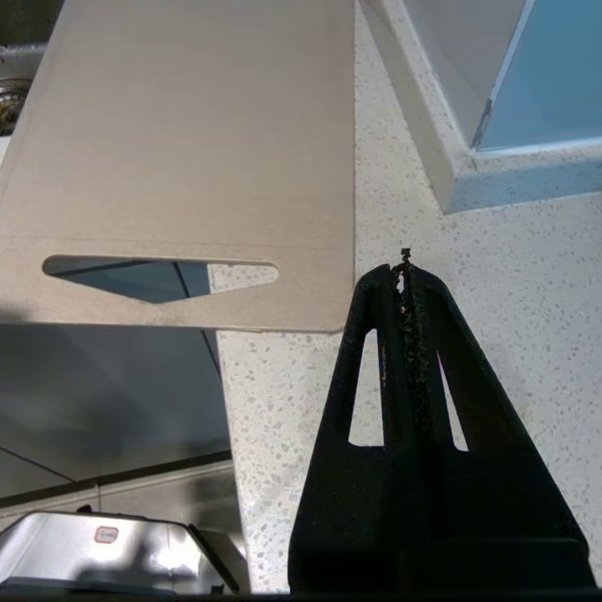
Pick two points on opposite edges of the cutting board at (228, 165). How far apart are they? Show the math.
Actual span ≈ 25.7 cm
Endpoints: (2, 165), (353, 165)
Span in pixels = 353 − 2 = 351 px
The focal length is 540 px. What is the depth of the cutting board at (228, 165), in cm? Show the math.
Distance = focal length × actual span / span in pixels = 540 × 25.7 / 351 = 39.5 cm
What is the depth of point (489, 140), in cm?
37.4
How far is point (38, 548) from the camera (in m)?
0.73
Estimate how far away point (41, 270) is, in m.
0.35
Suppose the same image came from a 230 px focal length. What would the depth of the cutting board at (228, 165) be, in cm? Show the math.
Distance = focal length × actual span / span in pixels = 230 × 25.7 / 351 = 16.8 cm
